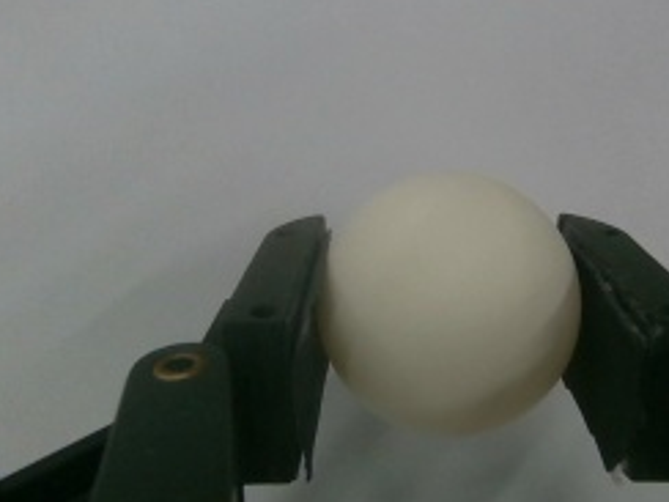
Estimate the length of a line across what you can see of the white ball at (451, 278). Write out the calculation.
Physical size ≈ 3.3 cm
Edge pixels: (451, 174), (451, 432)
Size in pixels = 432 − 174 = 258 px
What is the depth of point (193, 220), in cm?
14.1
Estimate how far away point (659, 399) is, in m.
0.066
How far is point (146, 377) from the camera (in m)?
0.068
